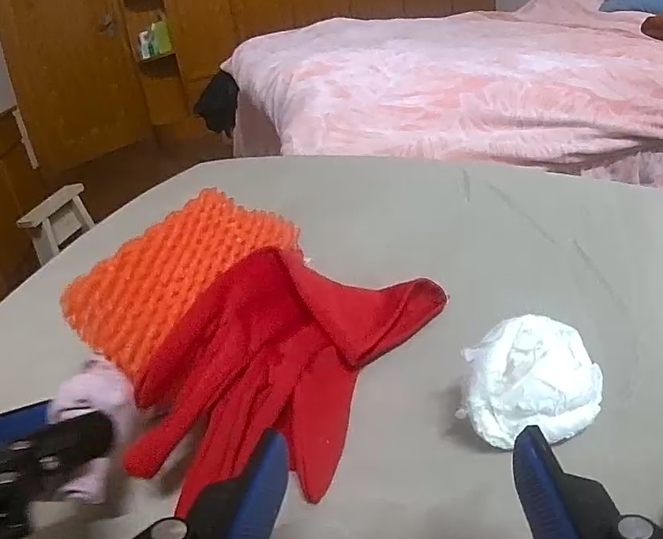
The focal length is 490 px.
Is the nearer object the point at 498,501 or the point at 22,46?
the point at 498,501

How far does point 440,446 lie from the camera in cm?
19.1

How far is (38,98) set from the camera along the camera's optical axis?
301.9cm

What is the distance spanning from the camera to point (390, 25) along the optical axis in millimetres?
1663

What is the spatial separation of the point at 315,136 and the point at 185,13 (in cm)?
266.0

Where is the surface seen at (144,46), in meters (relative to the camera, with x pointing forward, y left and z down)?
(2.808, 1.269, -1.478)

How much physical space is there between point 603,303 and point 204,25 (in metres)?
3.119

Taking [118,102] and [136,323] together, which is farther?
[118,102]

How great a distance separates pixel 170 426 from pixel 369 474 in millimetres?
83

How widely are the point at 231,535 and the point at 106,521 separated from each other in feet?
0.516

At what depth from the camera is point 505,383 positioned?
17.3cm

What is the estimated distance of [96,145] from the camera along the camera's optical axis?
10.960 feet

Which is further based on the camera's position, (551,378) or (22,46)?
(22,46)

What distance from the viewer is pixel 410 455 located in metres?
0.191

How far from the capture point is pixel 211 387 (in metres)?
0.187

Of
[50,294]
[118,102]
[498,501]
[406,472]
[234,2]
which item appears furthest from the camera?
[118,102]

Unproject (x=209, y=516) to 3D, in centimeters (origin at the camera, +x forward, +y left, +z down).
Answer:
(8.1, 2.4, 4.5)

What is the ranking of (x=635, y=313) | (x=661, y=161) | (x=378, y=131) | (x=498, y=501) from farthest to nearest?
(x=661, y=161)
(x=378, y=131)
(x=635, y=313)
(x=498, y=501)

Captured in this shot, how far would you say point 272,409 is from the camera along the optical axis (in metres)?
0.196

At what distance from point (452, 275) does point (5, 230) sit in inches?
78.07

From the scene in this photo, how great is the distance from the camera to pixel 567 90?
0.678 metres

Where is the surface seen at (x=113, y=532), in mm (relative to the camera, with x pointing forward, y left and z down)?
(181, 104, 114)

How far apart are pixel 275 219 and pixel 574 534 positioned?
228 millimetres
